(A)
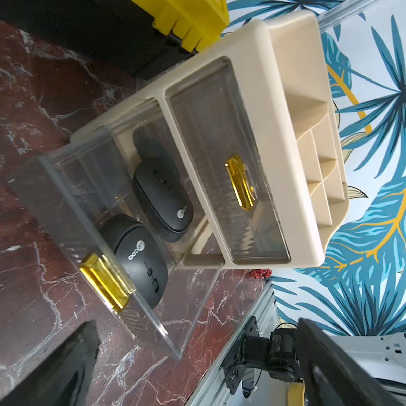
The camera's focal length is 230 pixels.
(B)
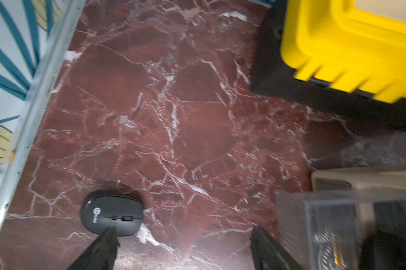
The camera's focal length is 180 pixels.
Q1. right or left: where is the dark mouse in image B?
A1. left

